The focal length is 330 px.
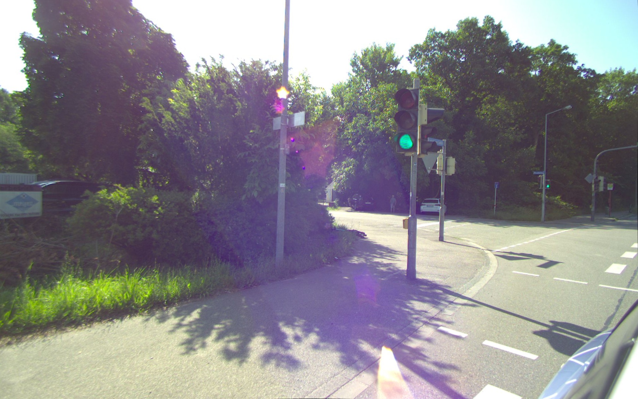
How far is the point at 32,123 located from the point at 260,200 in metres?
10.2

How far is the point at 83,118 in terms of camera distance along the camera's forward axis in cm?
1118

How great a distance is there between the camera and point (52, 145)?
37.3 feet

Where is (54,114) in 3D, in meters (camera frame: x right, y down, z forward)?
(-8.44, -2.54, 10.72)

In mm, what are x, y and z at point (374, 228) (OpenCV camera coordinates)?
(2700, 1452, 14984)

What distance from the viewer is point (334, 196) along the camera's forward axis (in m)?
37.4

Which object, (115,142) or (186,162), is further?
(115,142)

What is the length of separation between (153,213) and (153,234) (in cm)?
44

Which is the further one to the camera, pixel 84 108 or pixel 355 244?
pixel 84 108

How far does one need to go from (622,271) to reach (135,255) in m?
10.2

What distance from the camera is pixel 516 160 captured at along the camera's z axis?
3402 centimetres

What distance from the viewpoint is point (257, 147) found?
25.4 feet

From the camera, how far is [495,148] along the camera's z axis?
3406cm

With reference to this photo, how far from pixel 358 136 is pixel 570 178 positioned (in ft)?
80.2

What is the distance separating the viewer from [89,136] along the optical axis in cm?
1098

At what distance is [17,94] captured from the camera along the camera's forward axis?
464 inches

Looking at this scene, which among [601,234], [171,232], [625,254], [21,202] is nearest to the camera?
[171,232]

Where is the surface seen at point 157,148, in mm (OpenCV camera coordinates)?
(-4120, -1174, 8614)

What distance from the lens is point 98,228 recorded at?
5805mm

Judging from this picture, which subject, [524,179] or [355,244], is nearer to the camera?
[355,244]

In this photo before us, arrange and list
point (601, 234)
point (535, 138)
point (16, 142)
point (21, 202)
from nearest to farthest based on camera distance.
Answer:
point (21, 202) < point (16, 142) < point (601, 234) < point (535, 138)

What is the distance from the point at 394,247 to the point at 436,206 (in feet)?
60.0

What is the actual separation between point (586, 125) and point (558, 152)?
1406cm
